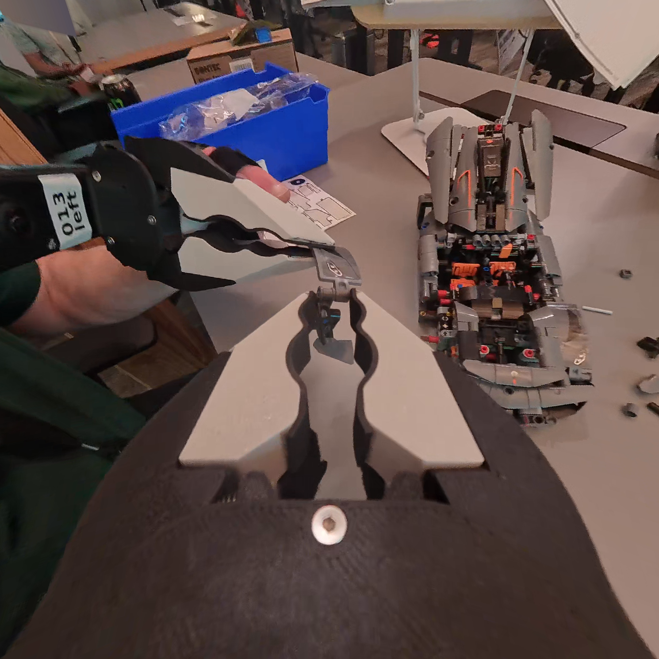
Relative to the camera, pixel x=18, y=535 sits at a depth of 20.9 centimeters.
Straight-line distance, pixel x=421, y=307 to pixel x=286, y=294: 15.2 centimeters.
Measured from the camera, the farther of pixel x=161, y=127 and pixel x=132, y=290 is pixel x=161, y=127.
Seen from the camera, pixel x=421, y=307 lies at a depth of 29.6 centimeters.
